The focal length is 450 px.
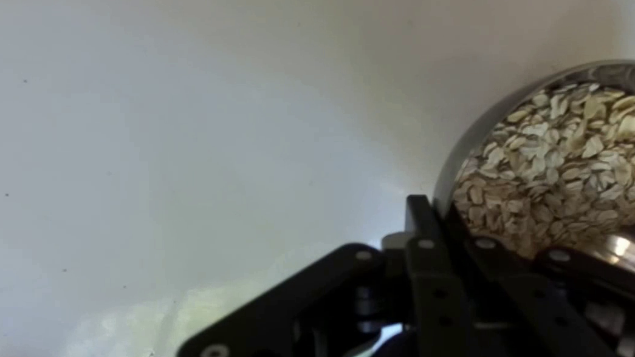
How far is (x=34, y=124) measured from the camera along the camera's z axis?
0.185 metres

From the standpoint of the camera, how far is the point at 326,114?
19.5cm

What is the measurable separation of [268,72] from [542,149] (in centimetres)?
11.7

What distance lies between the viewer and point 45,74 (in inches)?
7.06

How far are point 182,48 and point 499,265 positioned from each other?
143 mm

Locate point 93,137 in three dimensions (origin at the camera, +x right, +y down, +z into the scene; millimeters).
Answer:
(-91, -17, 188)

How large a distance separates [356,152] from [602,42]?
12.4cm

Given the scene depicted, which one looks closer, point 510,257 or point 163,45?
point 510,257

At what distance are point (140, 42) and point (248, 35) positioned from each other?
0.135 feet

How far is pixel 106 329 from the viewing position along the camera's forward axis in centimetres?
21.6

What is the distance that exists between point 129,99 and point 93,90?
0.013m

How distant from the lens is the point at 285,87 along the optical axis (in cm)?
19.0

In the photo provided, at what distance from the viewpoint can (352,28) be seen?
185mm

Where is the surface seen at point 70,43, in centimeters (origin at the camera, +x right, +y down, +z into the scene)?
(-9.4, -5.2, 17.7)

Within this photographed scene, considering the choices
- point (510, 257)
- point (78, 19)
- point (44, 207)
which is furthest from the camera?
point (44, 207)

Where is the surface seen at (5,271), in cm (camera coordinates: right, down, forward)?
(-13.4, 4.0, 20.2)

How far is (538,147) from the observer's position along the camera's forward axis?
0.579ft

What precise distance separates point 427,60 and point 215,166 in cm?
10.3

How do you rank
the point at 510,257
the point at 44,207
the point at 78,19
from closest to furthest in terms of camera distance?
the point at 510,257 < the point at 78,19 < the point at 44,207

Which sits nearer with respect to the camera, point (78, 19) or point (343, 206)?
point (78, 19)

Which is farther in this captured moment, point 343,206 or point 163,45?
point 343,206

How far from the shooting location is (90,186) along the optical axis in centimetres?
19.4

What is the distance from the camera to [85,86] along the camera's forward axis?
7.16 inches
